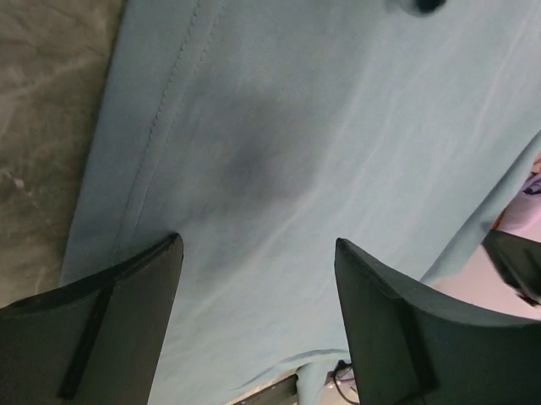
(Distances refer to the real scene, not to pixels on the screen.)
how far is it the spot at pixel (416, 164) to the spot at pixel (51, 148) I get 0.246 meters.
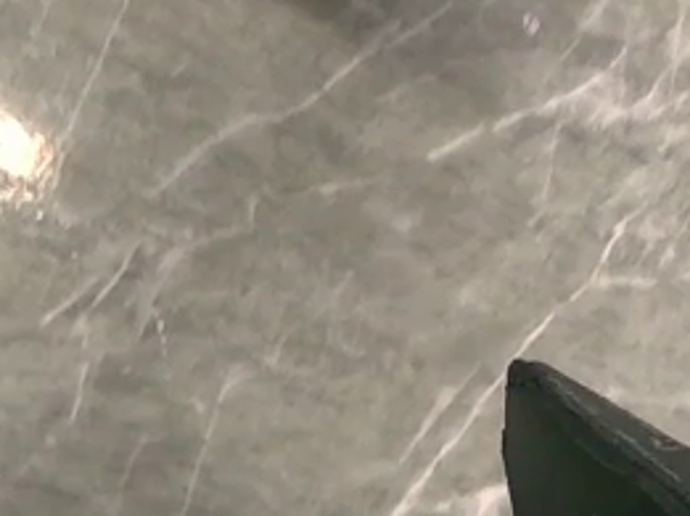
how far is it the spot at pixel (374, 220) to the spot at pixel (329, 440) I get 0.080 meters.
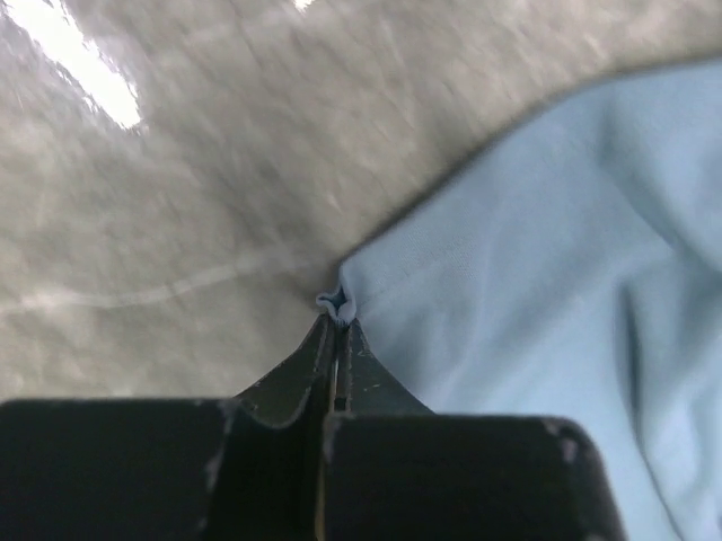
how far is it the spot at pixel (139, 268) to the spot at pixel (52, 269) I get 0.023 meters.
